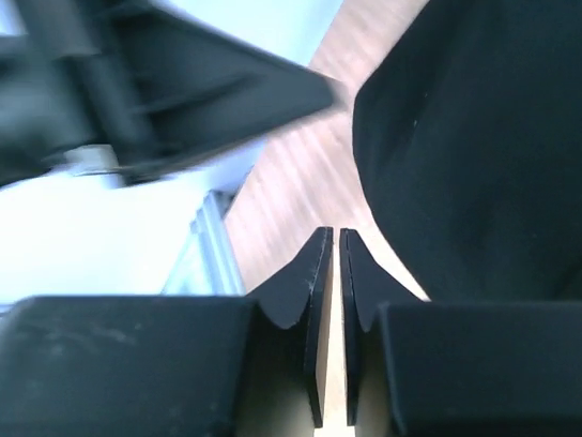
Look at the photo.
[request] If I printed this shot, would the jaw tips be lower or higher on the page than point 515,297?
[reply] higher
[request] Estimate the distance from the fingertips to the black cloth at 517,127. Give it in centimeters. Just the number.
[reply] 12.6
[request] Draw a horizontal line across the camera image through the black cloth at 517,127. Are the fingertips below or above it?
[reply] below
